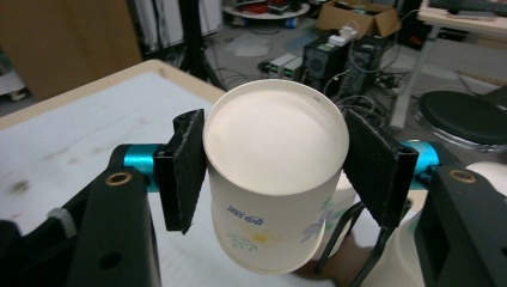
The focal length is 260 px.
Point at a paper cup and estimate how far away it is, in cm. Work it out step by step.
Pixel: (272, 185)
Edge pixels: (209, 176), (338, 176)
Span in the image = 338 − 209 = 129 px
True span ≈ 4.7 cm
Depth = focal length × true span / span in the image = 260 × 4.7 / 129 = 9.5 cm
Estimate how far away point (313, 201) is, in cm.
9.2
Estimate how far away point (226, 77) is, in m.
2.052
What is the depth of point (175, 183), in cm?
7.6
